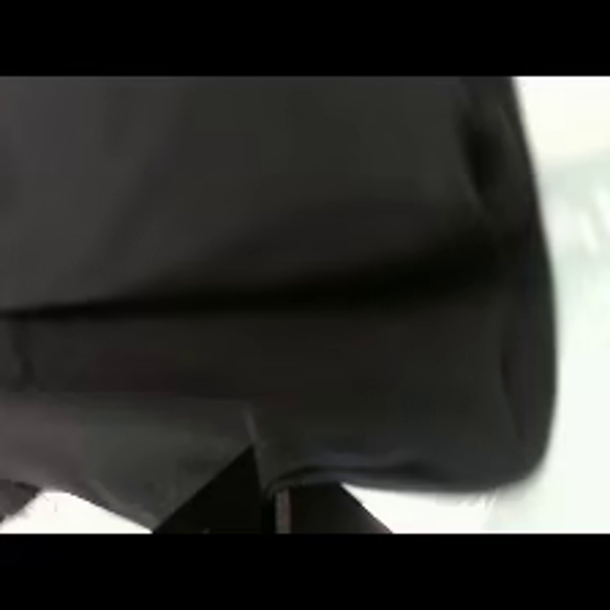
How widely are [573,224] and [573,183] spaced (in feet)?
0.038

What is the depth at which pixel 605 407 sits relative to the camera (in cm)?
19.0

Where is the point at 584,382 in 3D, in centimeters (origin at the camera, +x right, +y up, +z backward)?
(9.8, -1.3, -19.2)

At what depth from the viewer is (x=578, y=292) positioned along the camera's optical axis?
7.21 inches

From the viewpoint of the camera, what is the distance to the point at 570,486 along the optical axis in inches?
8.16

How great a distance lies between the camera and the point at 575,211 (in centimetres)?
17.5

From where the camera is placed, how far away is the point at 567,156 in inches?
6.71

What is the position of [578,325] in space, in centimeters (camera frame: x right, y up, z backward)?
(9.3, 0.4, -18.6)

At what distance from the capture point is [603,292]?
17.8cm

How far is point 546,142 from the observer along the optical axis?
0.567ft

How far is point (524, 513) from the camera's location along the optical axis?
0.729 feet

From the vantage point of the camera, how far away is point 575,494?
0.207m

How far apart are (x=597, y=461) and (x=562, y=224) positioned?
0.077 metres

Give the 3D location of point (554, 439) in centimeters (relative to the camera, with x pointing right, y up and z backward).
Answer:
(9.5, -3.3, -20.5)
